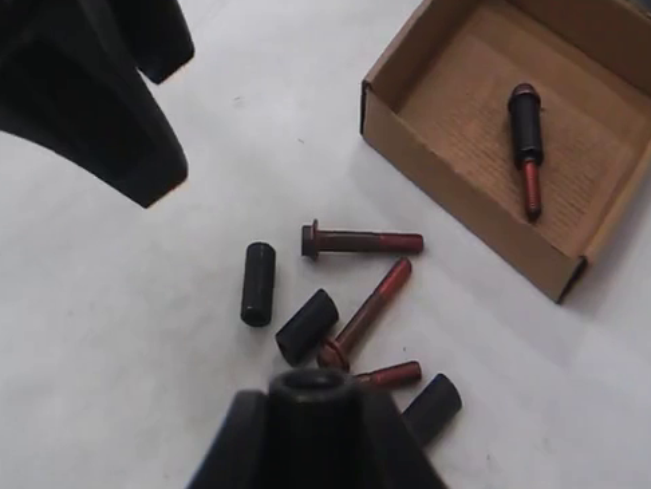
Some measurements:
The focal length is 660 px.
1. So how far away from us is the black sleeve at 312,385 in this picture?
108 millimeters
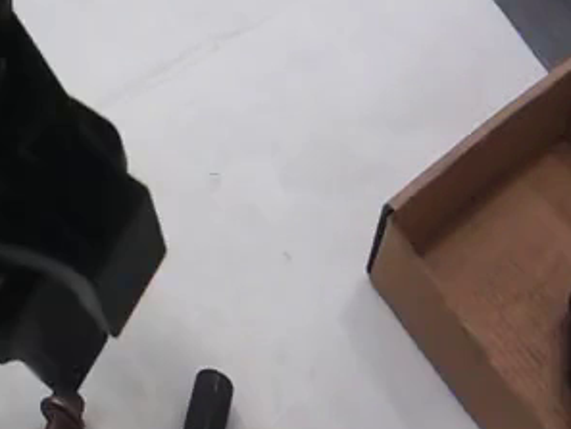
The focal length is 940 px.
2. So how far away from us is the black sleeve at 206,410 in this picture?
348 millimeters
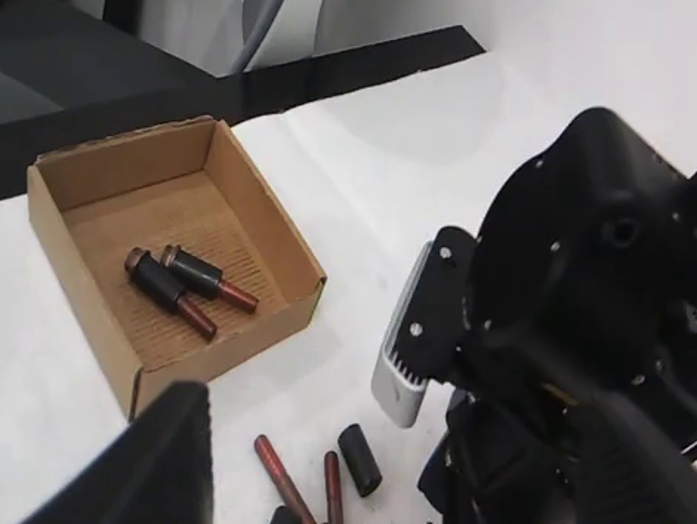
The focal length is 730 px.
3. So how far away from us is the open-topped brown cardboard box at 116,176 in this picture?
485 millimeters
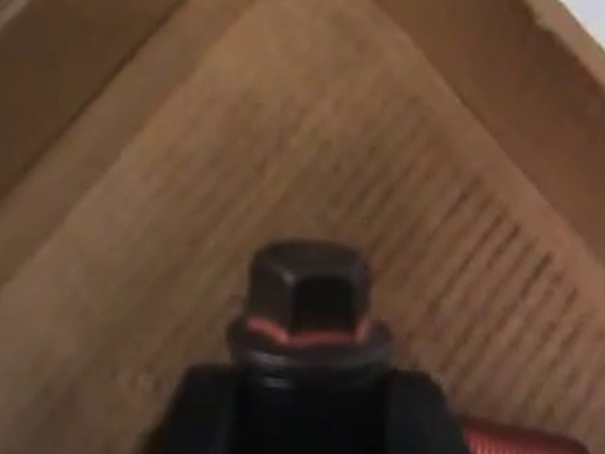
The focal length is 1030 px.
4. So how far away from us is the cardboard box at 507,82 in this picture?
213 millimeters
